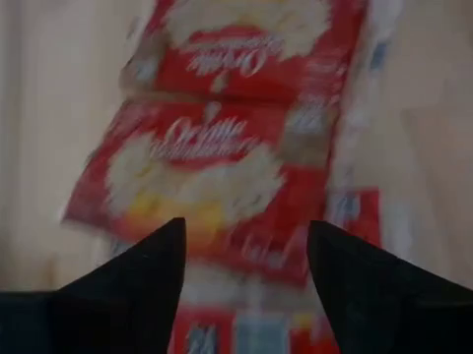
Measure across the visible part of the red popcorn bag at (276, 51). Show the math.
Real size ≈ 15.2 cm
Edge pixels: (135, 51), (354, 51)
Size in pixels = 354 - 135 = 219 px
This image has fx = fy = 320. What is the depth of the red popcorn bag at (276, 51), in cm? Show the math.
Depth = focal length * real size / size in pixels = 320 * 15.2 / 219 = 22.2 cm
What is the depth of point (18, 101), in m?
0.292
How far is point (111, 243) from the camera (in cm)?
22.2
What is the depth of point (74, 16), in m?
0.293
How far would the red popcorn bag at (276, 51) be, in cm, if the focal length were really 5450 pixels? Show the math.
Depth = focal length * real size / size in pixels = 5450 * 15.2 / 219 = 378.3 cm
